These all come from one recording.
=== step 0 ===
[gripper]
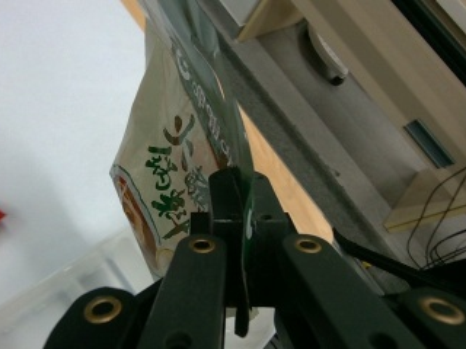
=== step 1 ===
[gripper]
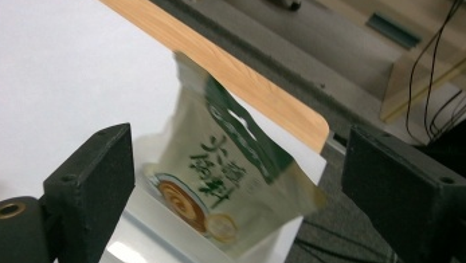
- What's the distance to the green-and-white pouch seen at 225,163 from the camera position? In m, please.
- Roughly 0.23m.
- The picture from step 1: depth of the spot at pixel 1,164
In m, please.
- The depth is 0.26m.
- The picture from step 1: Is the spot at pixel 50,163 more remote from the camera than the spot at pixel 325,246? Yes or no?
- No.
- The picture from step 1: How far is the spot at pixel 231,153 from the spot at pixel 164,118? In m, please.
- My estimate is 0.16m.
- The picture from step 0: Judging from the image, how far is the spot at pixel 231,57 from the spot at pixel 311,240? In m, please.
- Around 1.53m, point to point.
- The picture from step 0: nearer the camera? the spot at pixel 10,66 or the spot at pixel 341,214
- The spot at pixel 10,66, it seems.
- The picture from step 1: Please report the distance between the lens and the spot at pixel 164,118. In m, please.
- It's 0.35m away.
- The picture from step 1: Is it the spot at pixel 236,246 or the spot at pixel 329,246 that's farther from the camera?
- The spot at pixel 329,246 is more distant.
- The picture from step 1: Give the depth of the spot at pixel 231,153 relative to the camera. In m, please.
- I'd say 0.22m.
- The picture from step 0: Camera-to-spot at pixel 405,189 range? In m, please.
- Roughly 1.71m from the viewpoint.
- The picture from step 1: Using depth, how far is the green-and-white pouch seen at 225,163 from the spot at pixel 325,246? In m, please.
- 0.98m or so.
